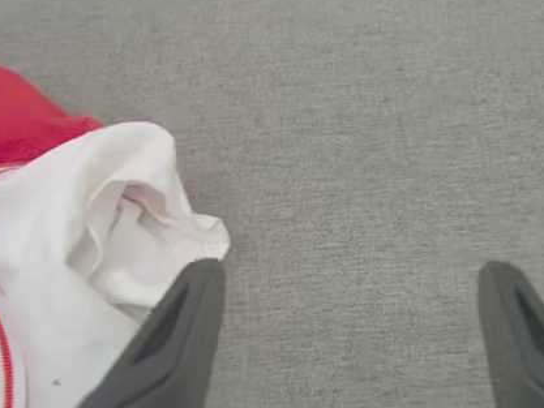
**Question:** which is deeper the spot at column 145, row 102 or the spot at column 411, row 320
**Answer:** the spot at column 145, row 102

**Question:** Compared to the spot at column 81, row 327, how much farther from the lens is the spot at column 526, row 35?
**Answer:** around 97 mm

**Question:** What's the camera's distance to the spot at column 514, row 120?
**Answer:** around 256 mm

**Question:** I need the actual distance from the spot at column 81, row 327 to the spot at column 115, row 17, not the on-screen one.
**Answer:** around 194 mm

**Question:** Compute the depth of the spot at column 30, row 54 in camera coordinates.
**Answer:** around 320 mm

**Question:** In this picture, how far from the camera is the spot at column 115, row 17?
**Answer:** around 332 mm

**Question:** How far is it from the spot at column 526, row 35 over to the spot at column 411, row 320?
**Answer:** around 154 mm

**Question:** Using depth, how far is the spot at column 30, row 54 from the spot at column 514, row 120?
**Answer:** around 226 mm

